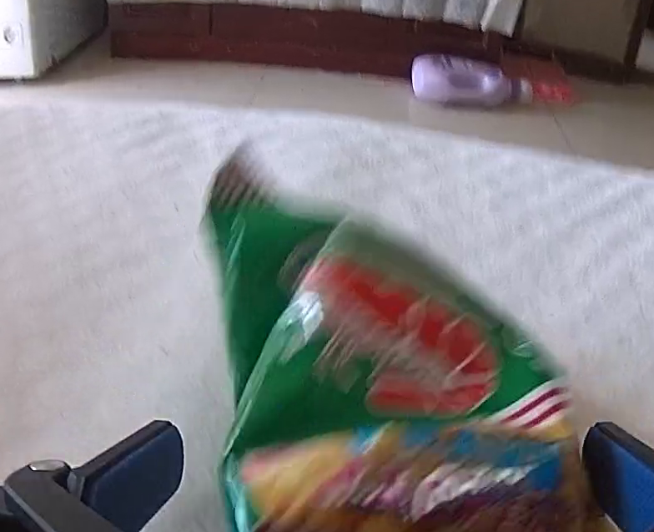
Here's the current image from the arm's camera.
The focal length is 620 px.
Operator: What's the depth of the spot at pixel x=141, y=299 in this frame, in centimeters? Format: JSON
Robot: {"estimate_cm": 23.4}
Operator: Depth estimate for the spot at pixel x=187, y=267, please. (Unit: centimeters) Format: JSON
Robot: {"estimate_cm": 25.2}
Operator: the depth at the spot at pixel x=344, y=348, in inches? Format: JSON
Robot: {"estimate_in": 4.7}
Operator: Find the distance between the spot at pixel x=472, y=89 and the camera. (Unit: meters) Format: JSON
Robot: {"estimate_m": 1.582}
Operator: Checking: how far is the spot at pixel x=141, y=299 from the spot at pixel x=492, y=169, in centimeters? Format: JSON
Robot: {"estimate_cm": 20.6}
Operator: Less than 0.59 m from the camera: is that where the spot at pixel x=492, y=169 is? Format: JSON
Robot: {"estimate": true}
